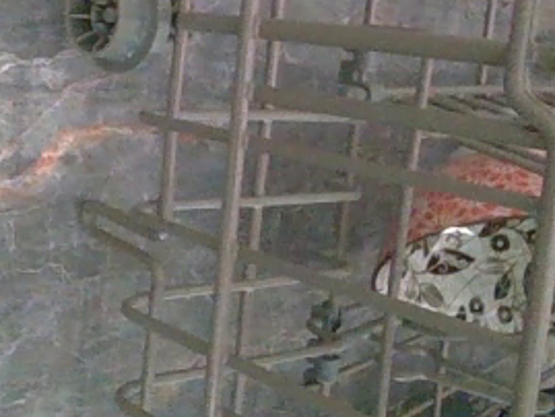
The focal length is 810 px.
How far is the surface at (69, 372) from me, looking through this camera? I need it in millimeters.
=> 288
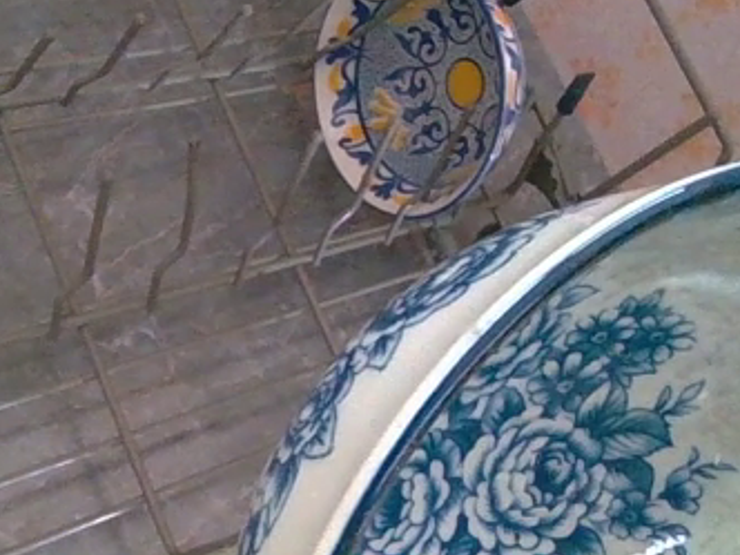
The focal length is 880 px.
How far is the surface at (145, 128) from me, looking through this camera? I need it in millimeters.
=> 447
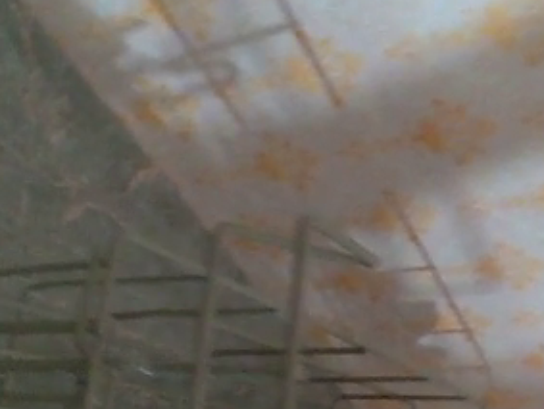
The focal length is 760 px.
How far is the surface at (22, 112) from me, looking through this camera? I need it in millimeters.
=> 477
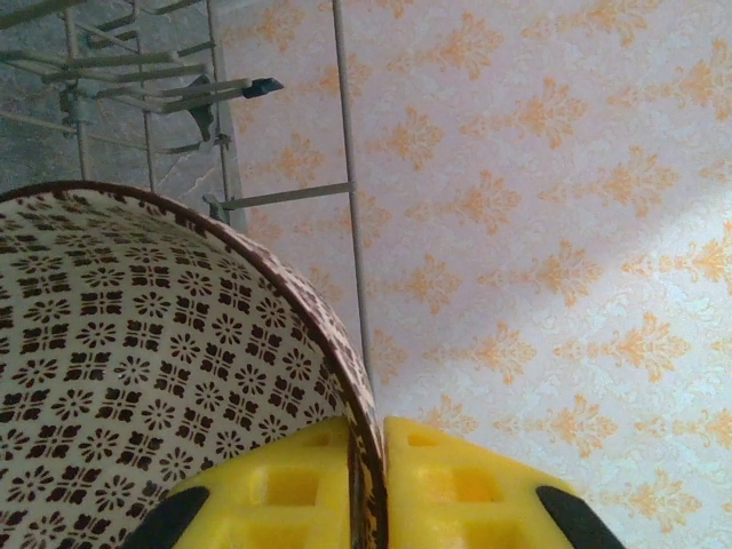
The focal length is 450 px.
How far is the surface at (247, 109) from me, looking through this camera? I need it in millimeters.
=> 480
